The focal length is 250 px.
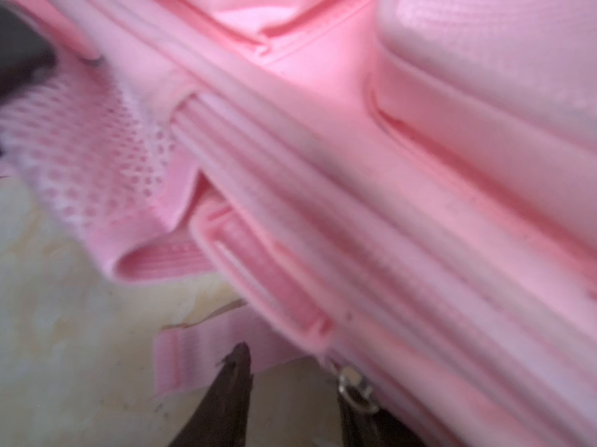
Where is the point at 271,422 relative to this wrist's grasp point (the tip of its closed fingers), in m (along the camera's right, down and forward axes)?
(-0.007, 0.025, 0.006)

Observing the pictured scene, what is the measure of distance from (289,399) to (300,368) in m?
0.01

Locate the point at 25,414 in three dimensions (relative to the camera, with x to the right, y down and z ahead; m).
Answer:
(-0.145, 0.094, 0.127)

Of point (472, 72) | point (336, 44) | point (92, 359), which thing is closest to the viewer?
point (472, 72)

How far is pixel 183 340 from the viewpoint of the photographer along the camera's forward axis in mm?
120

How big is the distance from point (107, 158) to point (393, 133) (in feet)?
0.26

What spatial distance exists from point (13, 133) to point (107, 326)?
0.12 meters

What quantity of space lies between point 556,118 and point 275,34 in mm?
79

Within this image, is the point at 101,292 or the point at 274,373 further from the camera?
the point at 101,292

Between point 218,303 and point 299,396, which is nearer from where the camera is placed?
point 299,396

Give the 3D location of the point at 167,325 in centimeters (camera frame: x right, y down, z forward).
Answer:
(-6.8, 4.9, 12.6)

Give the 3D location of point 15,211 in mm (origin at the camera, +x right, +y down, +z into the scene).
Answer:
(-223, -9, 186)

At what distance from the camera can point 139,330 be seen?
0.423ft

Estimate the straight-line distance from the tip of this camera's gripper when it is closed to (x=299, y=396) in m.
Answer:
0.02

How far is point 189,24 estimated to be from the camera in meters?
0.07

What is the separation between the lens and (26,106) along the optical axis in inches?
2.06

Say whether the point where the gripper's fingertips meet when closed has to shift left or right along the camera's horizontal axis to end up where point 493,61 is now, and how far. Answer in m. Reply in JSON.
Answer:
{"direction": "right", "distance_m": 0.049}

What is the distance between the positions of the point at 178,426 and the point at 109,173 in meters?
0.11

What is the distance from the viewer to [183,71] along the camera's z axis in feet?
0.21

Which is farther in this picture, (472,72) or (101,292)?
(101,292)

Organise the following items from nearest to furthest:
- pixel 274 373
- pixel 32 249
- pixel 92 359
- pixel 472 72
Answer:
pixel 472 72, pixel 274 373, pixel 92 359, pixel 32 249

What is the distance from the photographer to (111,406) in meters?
0.12

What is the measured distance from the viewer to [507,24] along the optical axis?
67 mm

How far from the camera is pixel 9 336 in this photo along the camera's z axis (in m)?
0.14

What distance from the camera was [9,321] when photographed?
0.15 m

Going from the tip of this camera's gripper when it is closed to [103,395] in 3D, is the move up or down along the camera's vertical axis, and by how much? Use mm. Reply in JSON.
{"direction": "down", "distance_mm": 30}

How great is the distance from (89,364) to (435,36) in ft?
0.64
